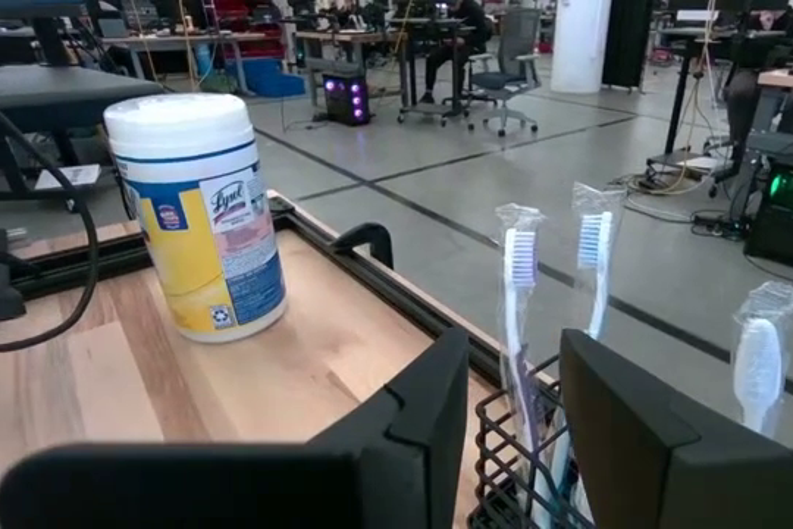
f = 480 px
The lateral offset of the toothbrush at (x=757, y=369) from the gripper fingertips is 9.8 centimetres to the right.
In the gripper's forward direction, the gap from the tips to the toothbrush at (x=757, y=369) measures 5.7 centimetres.
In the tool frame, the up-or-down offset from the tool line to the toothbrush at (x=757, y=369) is 4.3 centimetres down.
